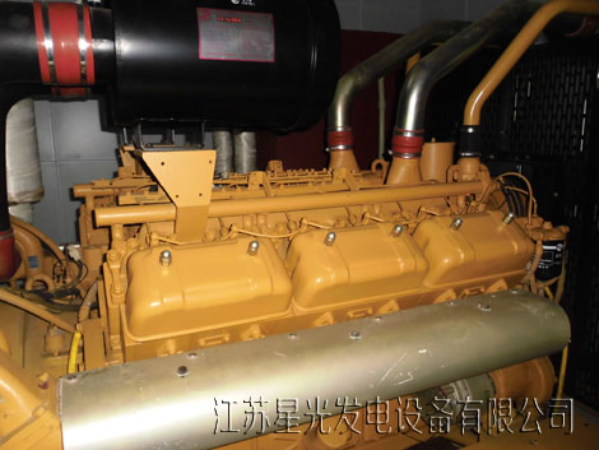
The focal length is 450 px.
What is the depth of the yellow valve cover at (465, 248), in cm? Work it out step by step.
Endpoints: (422, 254), (533, 243)
Physical size ≈ 28.2 cm
Apparent size = √((533 - 422)² + (254 - 243)²) = 112 px
Depth = focal length · physical size / apparent size = 450 · 28.2 / 112 = 113.3 cm
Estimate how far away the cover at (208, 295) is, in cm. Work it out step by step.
Endpoints: (124, 302), (288, 276)
Physical size ≈ 32.6 cm
Apparent size = √((288 - 124)² + (302 - 276)²) = 166 px
Depth = focal length · physical size / apparent size = 450 · 32.6 / 166 = 88.4 cm
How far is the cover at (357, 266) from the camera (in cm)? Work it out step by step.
Endpoints: (290, 277), (423, 257)
Physical size ≈ 30.3 cm
Apparent size = √((423 - 290)² + (277 - 257)²) = 134 px
Depth = focal length · physical size / apparent size = 450 · 30.3 / 134 = 101.8 cm
